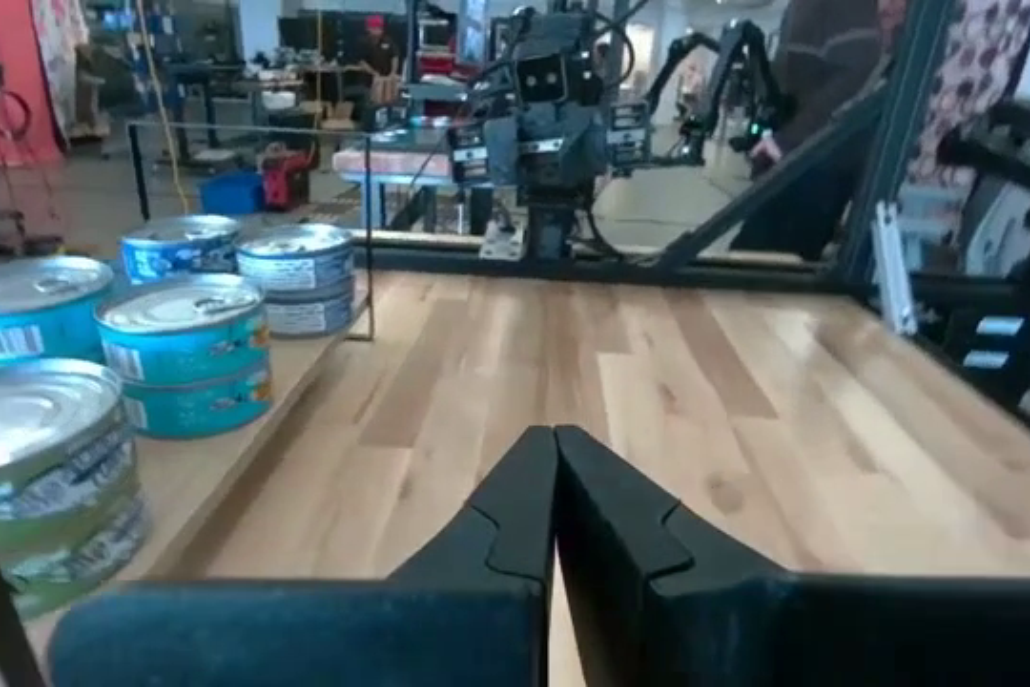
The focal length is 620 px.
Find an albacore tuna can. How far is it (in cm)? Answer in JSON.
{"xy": [296, 258], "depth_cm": 43.2}
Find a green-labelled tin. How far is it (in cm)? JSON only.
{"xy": [54, 573], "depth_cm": 21.9}
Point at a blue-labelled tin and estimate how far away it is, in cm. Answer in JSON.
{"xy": [182, 245], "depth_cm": 44.7}
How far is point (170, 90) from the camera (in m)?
4.149
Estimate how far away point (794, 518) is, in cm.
35.8
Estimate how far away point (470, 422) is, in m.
0.443
